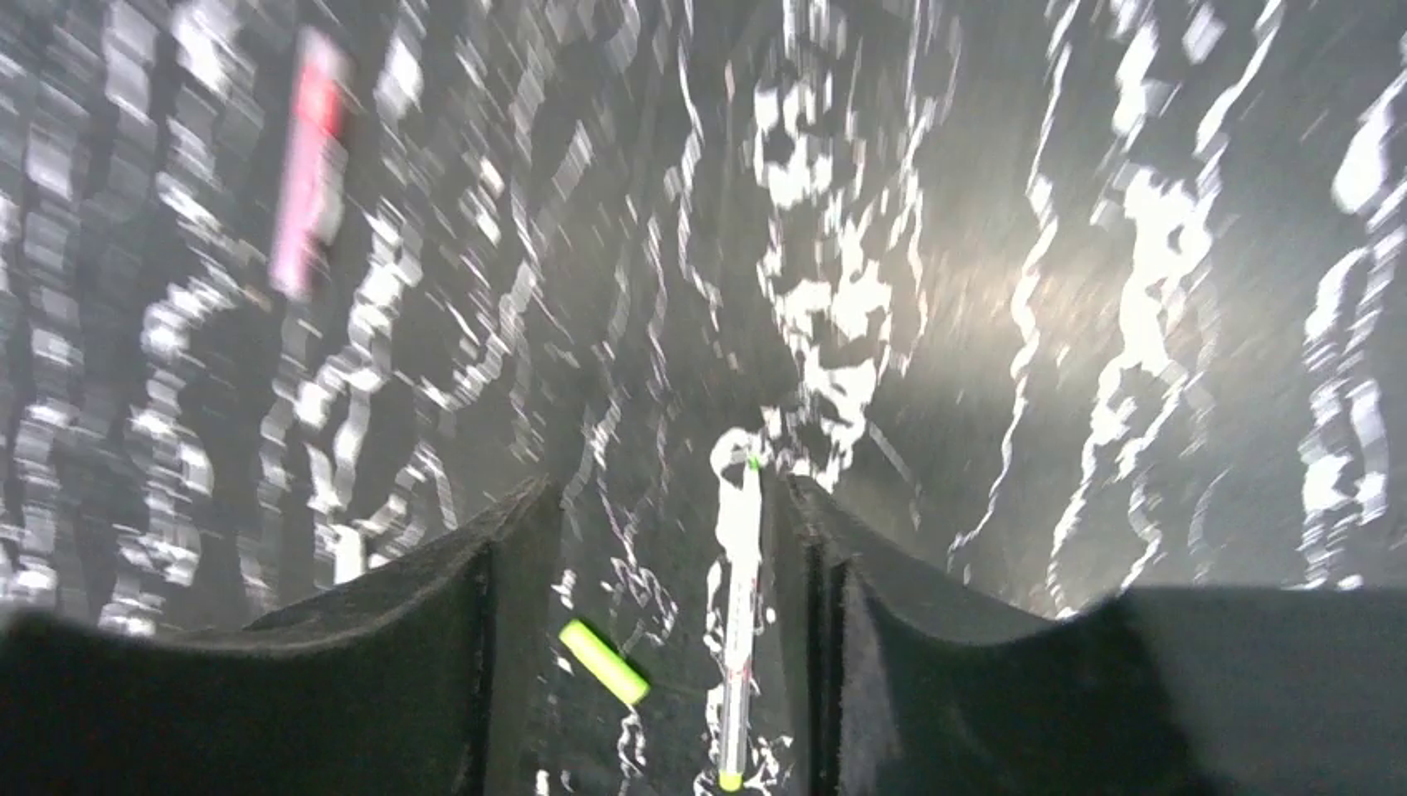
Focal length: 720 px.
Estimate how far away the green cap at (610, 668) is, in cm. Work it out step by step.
Real size ≈ 4.4 cm
Endpoints: (564, 627), (642, 697)
Apparent size = sqrt((642 - 564)^2 + (697 - 627)^2) = 105 px
Depth = focal length * real size / apparent size = 720 * 4.4 / 105 = 30.2 cm
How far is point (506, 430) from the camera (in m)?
0.320
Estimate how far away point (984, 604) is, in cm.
8.4
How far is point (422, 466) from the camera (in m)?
0.335
